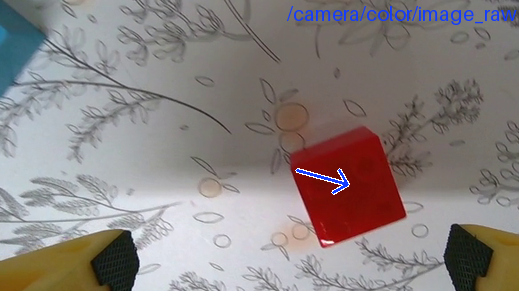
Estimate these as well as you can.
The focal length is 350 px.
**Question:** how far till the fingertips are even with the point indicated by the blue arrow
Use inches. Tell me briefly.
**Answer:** Around 1 in to go.

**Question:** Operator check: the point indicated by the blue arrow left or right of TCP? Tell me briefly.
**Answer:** Confirmed: right.

